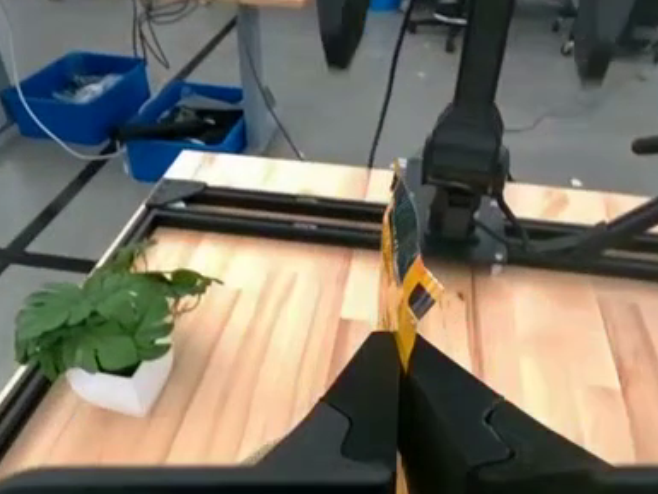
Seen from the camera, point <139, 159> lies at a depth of 2.31 m.
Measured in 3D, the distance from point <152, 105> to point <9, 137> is 0.76 m.
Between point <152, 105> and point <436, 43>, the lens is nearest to point <152, 105>.
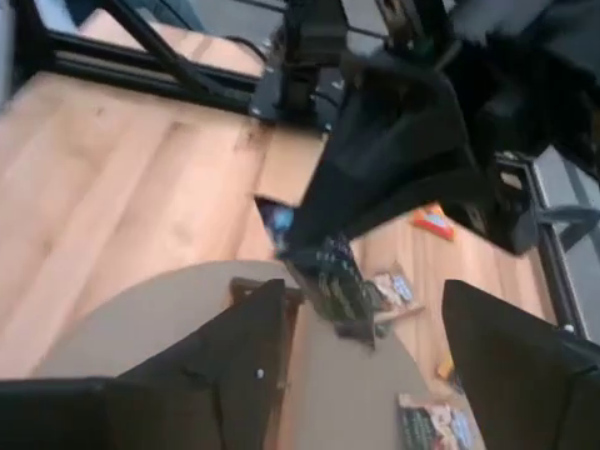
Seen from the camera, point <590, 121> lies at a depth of 0.13 m.
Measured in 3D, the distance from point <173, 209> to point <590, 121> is 0.43 m.
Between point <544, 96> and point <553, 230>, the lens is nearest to point <544, 96>.
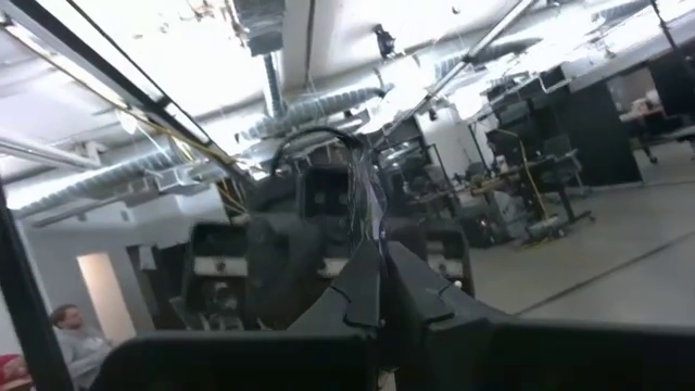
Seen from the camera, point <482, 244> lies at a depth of 5.02 m.
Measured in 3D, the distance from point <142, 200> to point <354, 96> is 3.31 m.
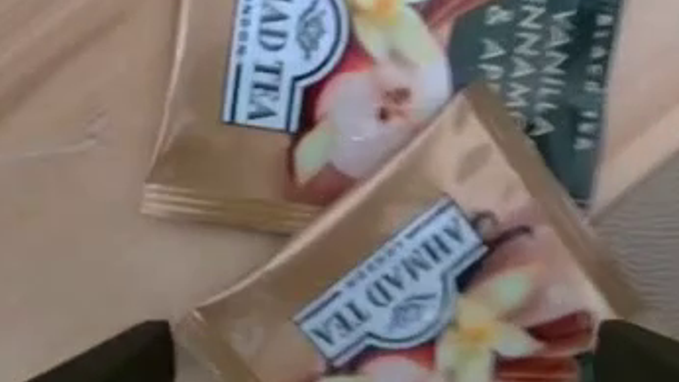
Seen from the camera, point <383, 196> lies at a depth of 0.11 m.
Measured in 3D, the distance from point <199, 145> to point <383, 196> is 0.03 m.
